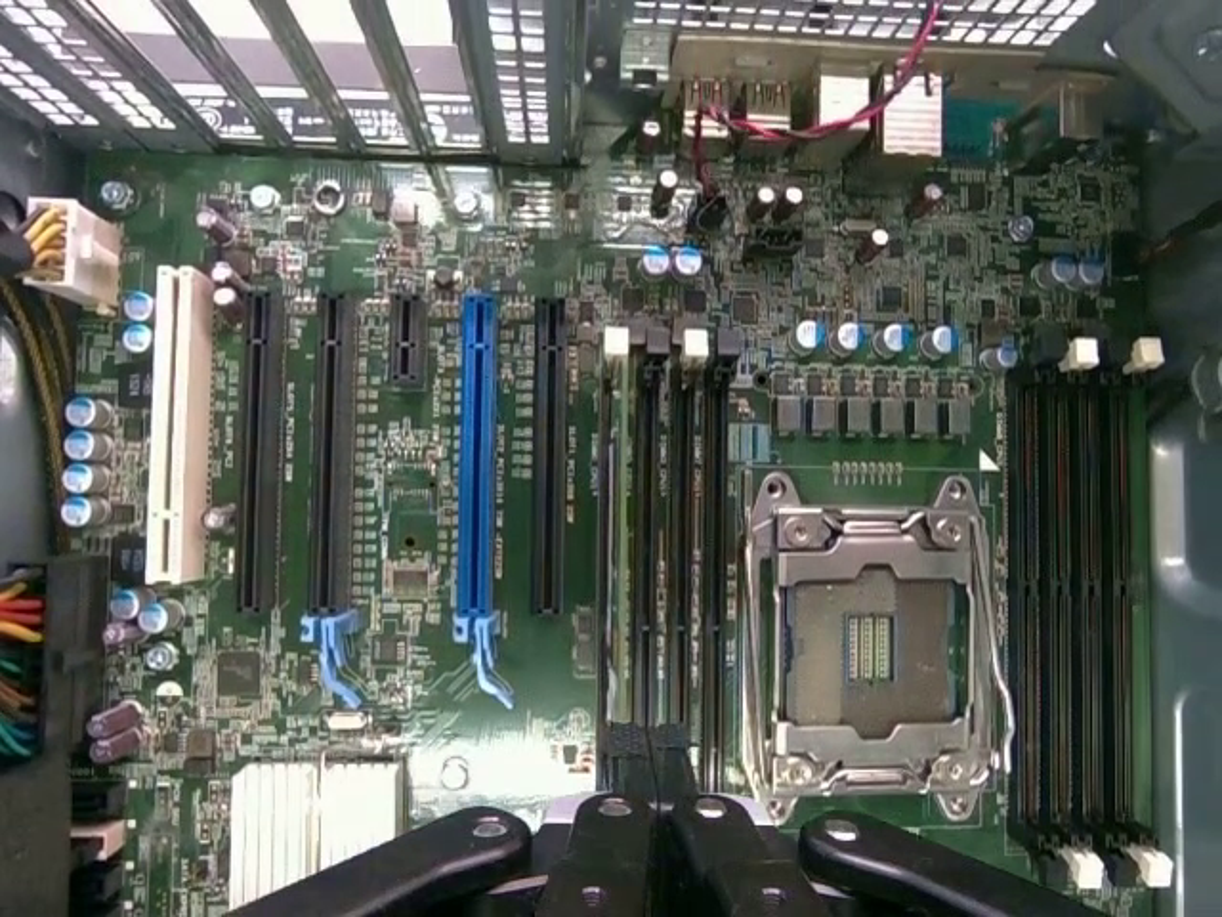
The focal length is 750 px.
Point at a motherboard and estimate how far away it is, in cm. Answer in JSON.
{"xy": [531, 459], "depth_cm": 22.2}
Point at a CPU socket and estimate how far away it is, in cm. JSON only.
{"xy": [881, 692], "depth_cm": 22.3}
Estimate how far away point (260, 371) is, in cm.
21.3
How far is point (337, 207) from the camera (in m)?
0.221
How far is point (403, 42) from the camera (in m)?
0.168
